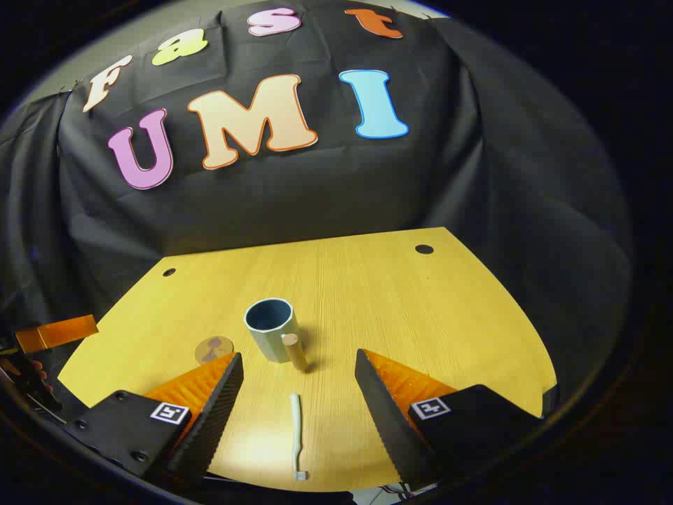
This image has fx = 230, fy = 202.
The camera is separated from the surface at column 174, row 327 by 388 mm.
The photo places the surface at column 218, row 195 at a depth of 663 mm.
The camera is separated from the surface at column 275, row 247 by 744 mm.
